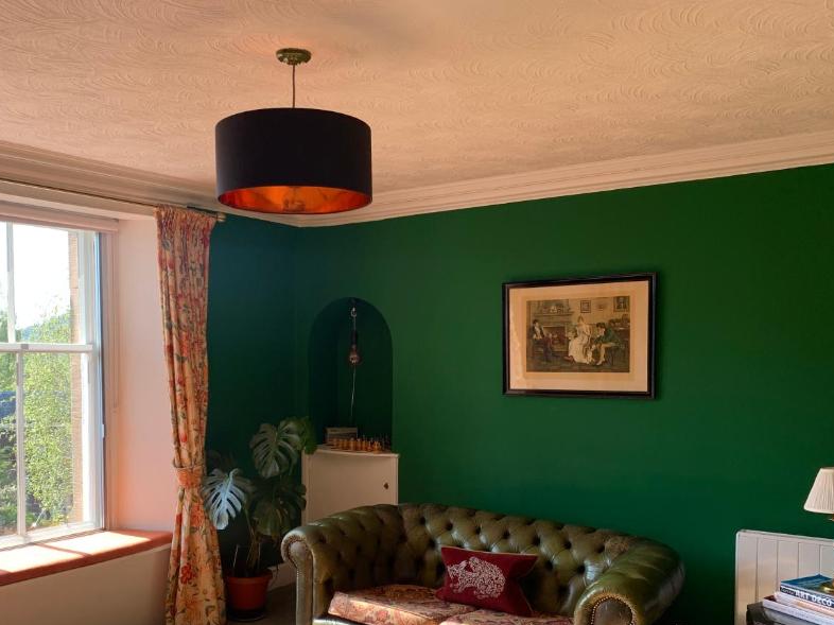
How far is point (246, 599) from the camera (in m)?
5.27
